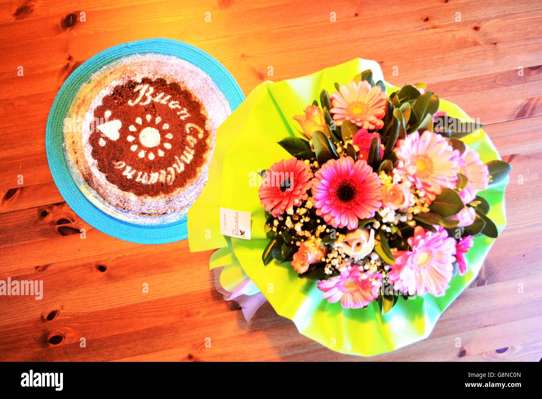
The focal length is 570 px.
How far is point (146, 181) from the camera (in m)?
1.068
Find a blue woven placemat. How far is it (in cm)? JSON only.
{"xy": [58, 135], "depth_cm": 107.8}
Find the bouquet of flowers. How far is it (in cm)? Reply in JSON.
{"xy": [350, 206], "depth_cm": 66.9}
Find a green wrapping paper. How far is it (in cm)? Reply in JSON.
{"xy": [279, 278], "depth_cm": 77.3}
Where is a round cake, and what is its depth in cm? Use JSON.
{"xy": [143, 136], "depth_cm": 107.0}
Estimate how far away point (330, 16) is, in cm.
111.2
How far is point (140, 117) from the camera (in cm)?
107.3
